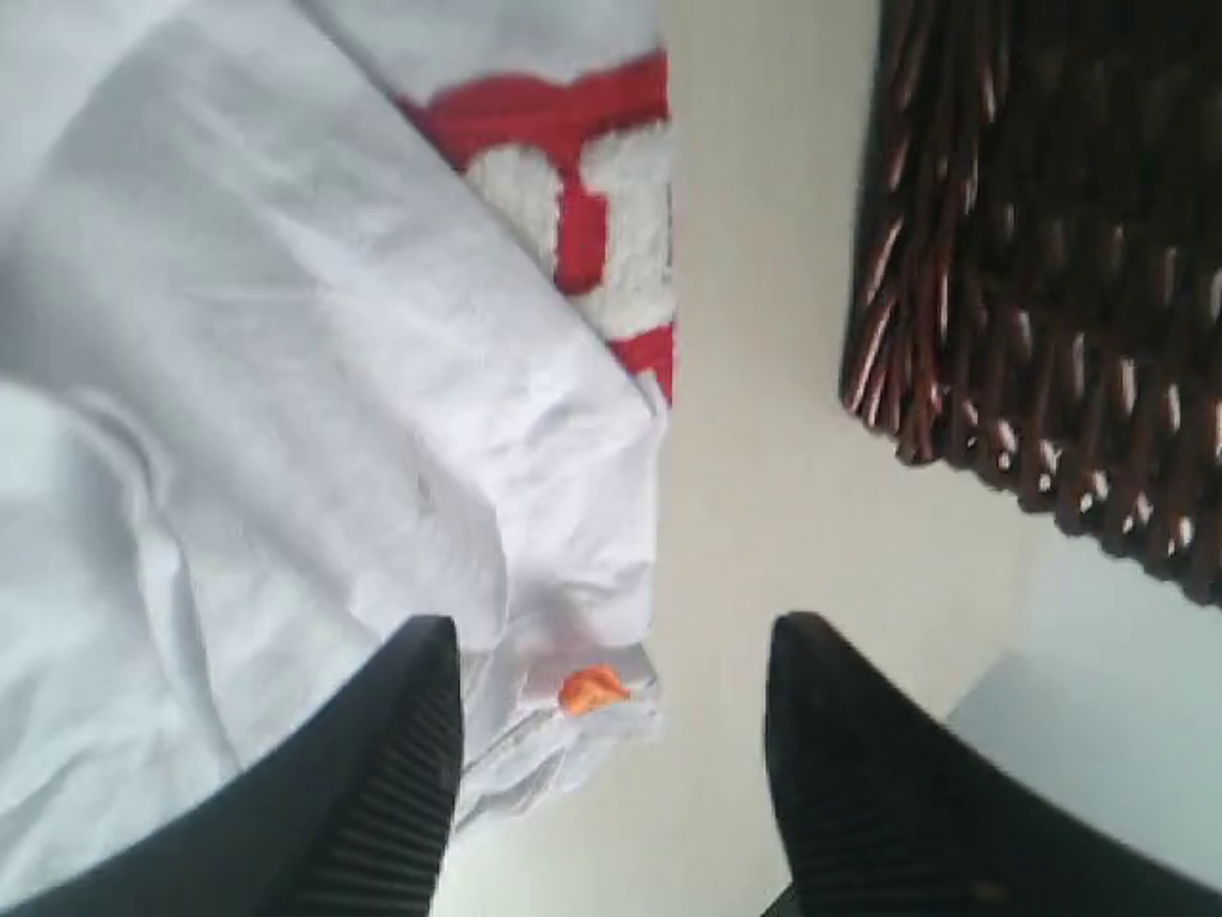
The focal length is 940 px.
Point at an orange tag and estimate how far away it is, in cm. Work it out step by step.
Pixel: (592, 688)
Edges: (560, 699), (620, 679)
Size in pixels = sqrt((620 - 560)^2 + (699 - 679)^2) = 63 px
Real size ≈ 1.9 cm
Depth = focal length * real size / size in pixels = 940 * 1.9 / 63 = 28.3 cm
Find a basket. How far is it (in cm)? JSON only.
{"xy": [1033, 348], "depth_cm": 28.4}
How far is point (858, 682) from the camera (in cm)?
9.6
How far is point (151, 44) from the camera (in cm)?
13.9
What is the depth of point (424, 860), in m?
0.101
